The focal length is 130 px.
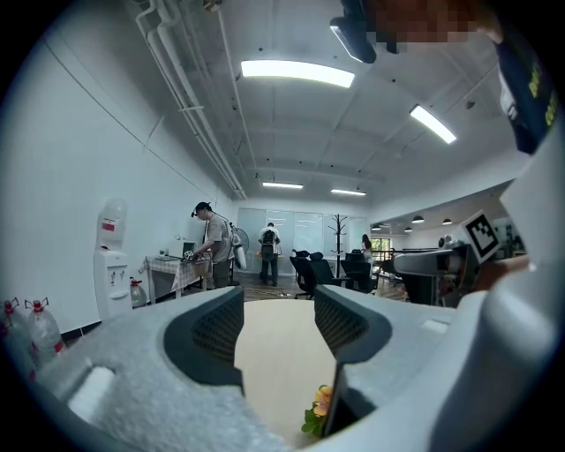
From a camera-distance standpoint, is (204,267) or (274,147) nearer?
(204,267)

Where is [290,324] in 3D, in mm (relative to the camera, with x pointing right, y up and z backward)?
(36, -473, -538)

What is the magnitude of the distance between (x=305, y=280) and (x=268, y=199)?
357.3cm

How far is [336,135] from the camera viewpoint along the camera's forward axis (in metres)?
2.70

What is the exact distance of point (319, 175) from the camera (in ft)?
15.21

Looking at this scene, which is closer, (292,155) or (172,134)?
(172,134)

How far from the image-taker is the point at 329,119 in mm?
2439

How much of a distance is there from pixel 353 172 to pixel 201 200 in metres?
4.84

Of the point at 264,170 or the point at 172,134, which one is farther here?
the point at 264,170

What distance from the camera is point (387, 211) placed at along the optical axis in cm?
439.2

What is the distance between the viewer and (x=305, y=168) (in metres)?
4.21

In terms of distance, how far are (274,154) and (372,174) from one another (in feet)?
11.97

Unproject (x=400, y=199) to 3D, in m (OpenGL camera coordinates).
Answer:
(4.116, 0.866, -3.779)

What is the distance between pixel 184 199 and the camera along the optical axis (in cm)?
215.1

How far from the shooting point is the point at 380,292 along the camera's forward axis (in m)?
2.69

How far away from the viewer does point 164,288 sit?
1562 millimetres

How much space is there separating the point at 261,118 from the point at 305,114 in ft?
3.23

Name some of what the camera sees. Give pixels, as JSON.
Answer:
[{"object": "orange flowers", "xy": [322, 402]}]
